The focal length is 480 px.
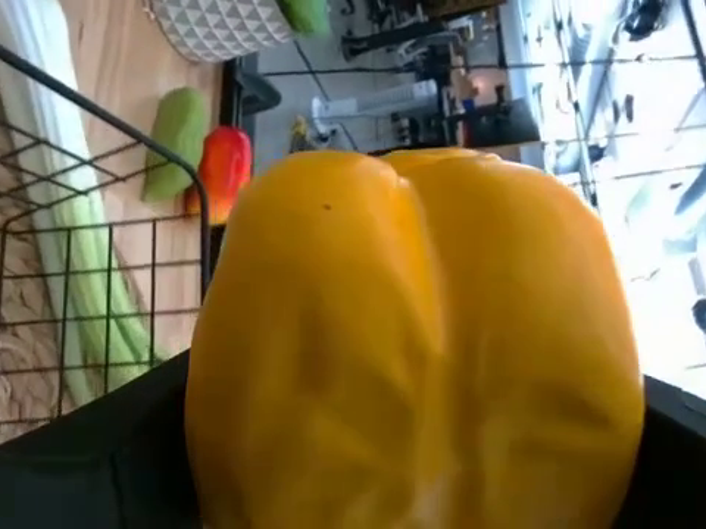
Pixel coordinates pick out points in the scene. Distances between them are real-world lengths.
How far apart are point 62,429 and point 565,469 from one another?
0.07 meters

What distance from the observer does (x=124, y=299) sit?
14.00 inches

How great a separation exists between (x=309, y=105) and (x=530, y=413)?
3.84 metres

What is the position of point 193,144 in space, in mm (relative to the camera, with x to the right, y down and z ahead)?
(-155, -116, 457)

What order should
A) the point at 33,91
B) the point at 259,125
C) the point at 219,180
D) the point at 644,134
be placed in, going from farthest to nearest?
the point at 644,134
the point at 259,125
the point at 219,180
the point at 33,91

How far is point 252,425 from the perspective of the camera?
6.4cm

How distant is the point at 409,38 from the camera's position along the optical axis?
5.00 m

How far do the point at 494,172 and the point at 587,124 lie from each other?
4.54 metres

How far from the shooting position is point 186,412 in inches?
2.79

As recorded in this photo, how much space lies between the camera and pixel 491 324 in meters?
0.07

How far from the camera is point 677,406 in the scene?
2.76 inches

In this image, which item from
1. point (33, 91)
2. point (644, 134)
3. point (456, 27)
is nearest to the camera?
point (33, 91)

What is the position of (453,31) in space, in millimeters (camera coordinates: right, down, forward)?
(994, -2300, 4721)

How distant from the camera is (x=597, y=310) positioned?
6.7 cm

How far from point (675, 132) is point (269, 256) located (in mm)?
4288

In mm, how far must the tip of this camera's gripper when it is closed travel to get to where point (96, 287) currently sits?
284

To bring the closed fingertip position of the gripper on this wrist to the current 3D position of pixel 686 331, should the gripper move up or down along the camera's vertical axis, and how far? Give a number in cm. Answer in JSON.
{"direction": "down", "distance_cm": 46.8}

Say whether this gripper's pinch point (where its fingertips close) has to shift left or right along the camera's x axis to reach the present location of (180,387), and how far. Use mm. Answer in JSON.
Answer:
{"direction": "left", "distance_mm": 35}

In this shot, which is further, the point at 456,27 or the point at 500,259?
the point at 456,27

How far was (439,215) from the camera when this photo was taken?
0.07 meters

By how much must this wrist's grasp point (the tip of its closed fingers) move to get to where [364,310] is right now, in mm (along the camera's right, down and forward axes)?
(-6, -13, -45)

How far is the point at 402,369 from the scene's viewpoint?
63 millimetres

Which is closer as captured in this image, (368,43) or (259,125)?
(259,125)

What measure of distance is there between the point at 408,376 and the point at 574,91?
4.65 metres

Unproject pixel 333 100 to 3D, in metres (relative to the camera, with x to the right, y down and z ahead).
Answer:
(-0.167, -1.376, 4.003)
